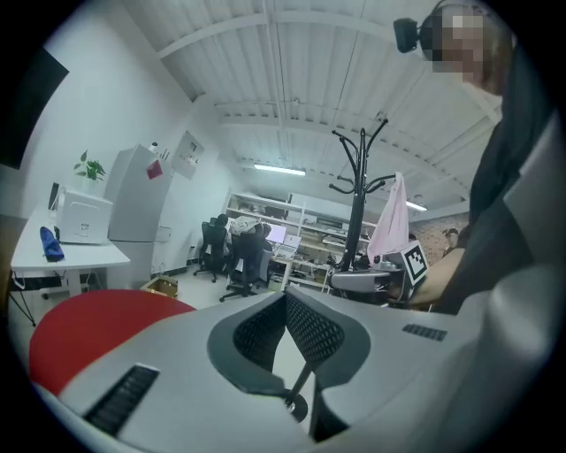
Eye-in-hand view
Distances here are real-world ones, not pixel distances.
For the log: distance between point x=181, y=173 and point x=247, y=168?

~2.44 metres

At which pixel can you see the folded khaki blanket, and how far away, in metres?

not visible

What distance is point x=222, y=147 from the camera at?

~2.29 metres

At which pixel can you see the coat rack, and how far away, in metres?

x=359, y=199, 0.49 metres

